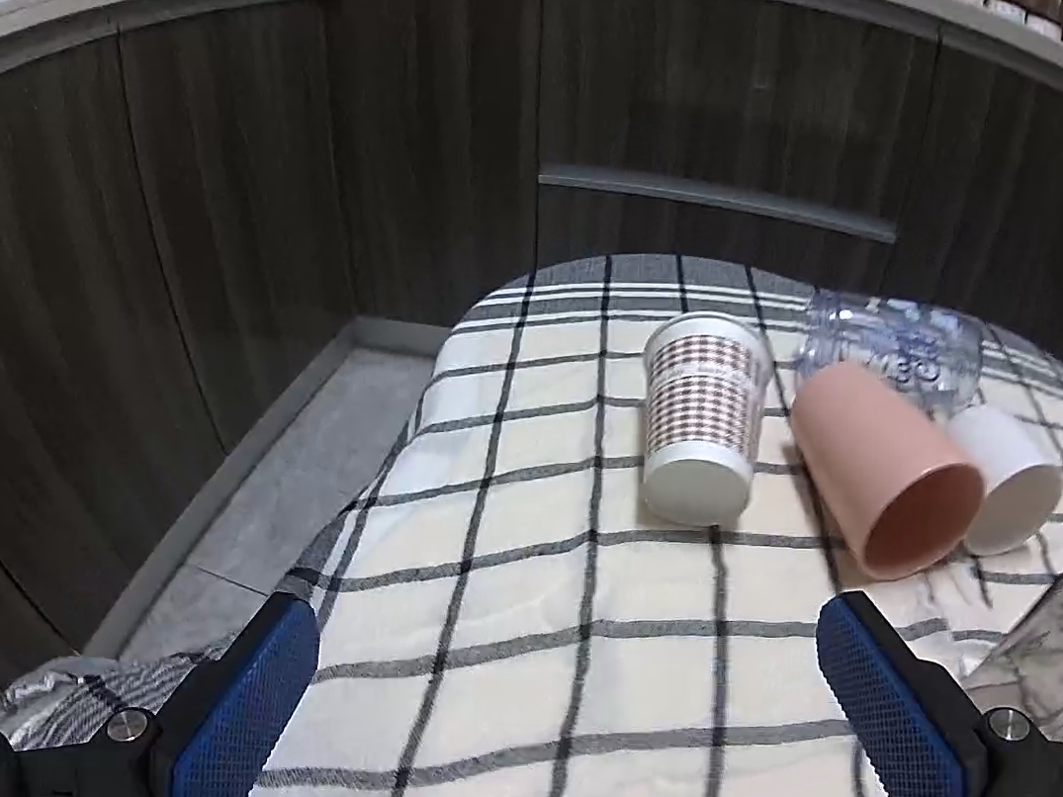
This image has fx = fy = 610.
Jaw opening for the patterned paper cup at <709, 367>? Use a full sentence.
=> The width across the patterned paper cup at <709, 367> works out to 5.6 cm.
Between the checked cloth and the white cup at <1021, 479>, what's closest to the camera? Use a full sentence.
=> Of the checked cloth and the white cup at <1021, 479>, the lower depth value goes to the checked cloth.
